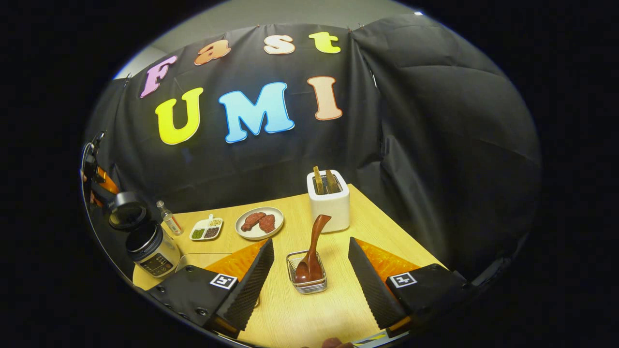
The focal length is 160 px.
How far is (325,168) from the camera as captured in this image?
2.948 ft

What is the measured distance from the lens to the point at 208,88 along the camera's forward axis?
0.537m

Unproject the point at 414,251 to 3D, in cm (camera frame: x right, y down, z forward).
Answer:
(30.9, 24.8, 32.9)

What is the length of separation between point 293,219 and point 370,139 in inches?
28.22

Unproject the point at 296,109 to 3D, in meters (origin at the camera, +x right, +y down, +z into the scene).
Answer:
(-0.074, -0.408, 0.744)

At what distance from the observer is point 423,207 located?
2.302 feet

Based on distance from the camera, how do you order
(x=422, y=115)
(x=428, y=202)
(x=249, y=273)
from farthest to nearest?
(x=428, y=202) → (x=422, y=115) → (x=249, y=273)

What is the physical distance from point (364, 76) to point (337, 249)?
3.677ft

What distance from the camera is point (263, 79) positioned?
628mm

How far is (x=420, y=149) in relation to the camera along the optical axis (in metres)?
0.677

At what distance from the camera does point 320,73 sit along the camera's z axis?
715mm

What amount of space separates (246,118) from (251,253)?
74.7 cm

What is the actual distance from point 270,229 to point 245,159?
1.424 ft

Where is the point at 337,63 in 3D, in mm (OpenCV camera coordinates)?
(178, -837, 720)

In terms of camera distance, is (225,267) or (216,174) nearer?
(225,267)

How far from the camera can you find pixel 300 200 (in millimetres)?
716

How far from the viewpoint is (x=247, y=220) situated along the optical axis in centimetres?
57.1

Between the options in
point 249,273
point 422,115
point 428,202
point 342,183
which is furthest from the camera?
point 428,202

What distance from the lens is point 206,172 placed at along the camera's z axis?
68.3 cm

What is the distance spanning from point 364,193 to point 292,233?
64.0 centimetres

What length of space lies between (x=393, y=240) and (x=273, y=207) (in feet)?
1.591

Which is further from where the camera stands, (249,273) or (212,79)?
(212,79)

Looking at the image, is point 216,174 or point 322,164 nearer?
point 216,174
